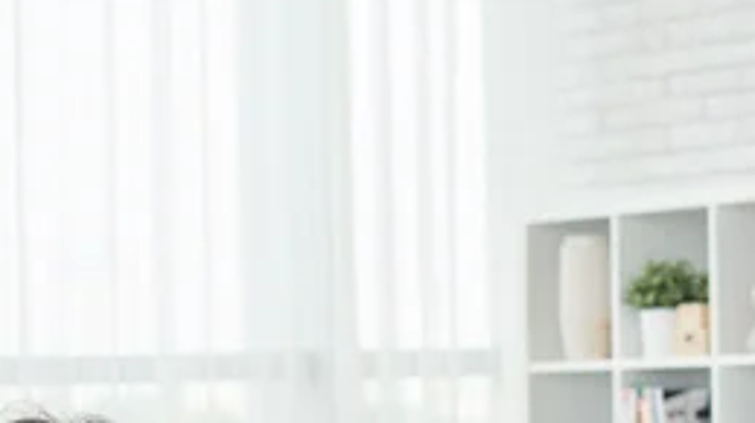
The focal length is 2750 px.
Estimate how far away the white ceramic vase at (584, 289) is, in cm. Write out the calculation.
Opposite edges: (583, 233), (585, 361)
True size: about 28.8 cm
Size in the image = sqrt((585 - 583)^2 + (361 - 233)^2) = 128 px
Distance = focal length * true size / size in the image = 2750 * 28.8 / 128 = 618.8 cm
